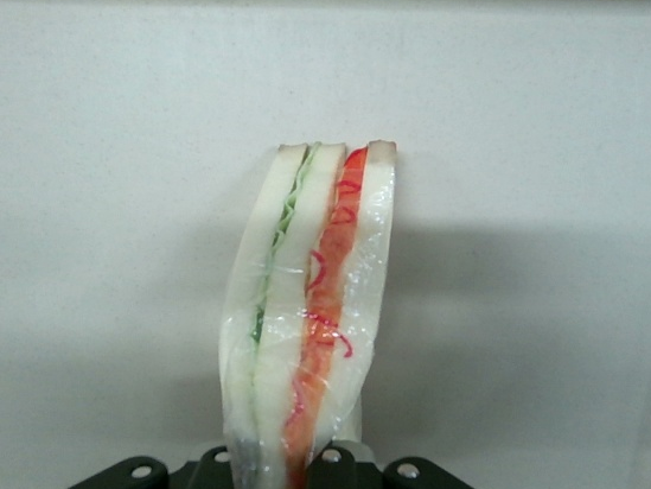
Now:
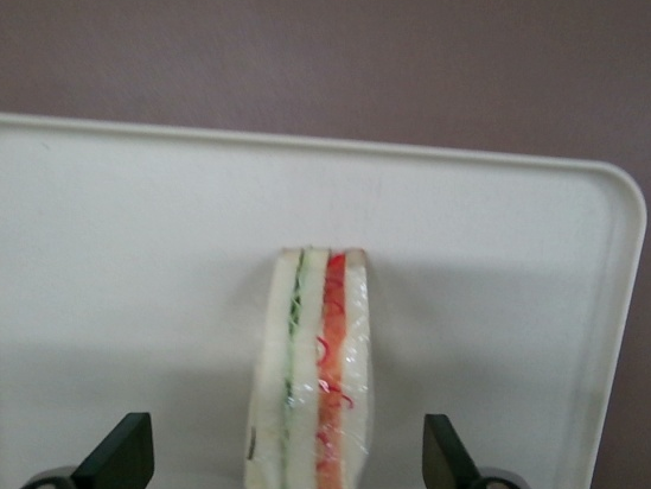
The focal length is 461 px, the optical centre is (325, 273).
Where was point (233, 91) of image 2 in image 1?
out of view
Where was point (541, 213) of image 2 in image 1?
[628, 67]
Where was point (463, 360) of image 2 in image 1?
[520, 279]
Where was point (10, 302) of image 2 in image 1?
out of view
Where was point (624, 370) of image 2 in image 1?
out of view
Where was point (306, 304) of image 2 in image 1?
[305, 192]
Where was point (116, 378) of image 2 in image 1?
[76, 323]
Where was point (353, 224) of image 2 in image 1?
[368, 100]
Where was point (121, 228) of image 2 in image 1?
[60, 124]
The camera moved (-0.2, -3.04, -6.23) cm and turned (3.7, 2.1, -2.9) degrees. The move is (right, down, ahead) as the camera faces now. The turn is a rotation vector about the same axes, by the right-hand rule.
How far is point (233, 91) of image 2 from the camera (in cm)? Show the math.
In image 1: out of view, so can't triangulate
Depth ≈ 23.9 cm
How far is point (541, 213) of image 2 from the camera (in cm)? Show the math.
In image 1: (628, 67)
Lens distortion: small
Corrected for the turn = (628, 67) rotated by (-3.7, -2.1, 2.9) degrees = (606, 120)
Parallax in y = 120 − 213 = -93 px
Pixels from centre = 120 − 273 = -153 px
Depth = (focal length × move down − pixels from centre × move ahead) / parallax = (461 × (-3.04) − (-153) × (-6.23)) / (-93) = (-1401.44 − 953.19) / (-93) = -2354.63 / (-93) = 25.3 cm
